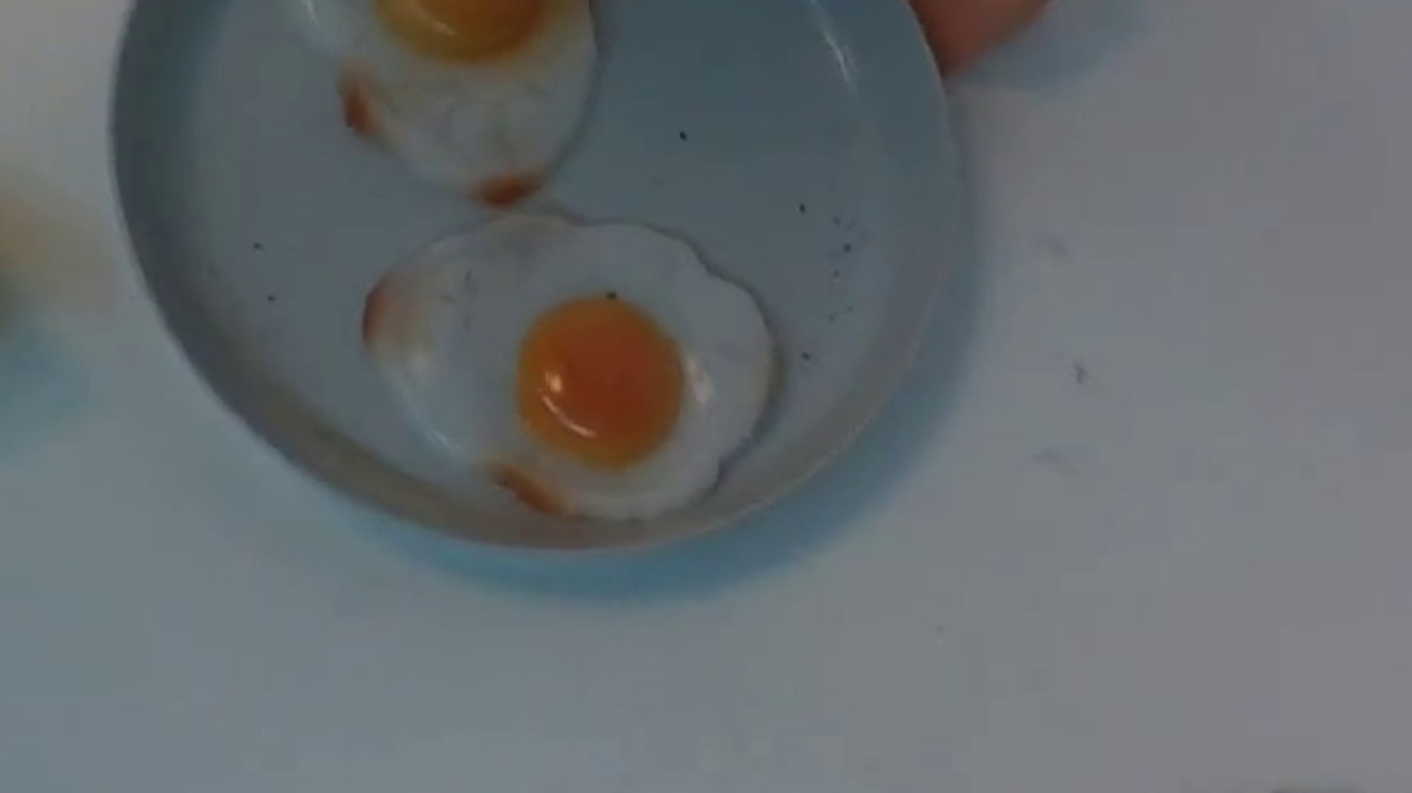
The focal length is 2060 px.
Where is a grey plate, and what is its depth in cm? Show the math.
Position in the image: (765, 139)
Edge pixels: (137, 4), (931, 309)
Size in the image = √((931 − 137)² + (309 − 4)²) = 851 px
Actual size ≈ 18.9 cm
Depth = focal length × actual size / size in the image = 2060 × 18.9 / 851 = 45.8 cm
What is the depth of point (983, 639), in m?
0.458
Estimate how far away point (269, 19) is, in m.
0.469
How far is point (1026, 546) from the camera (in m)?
0.466
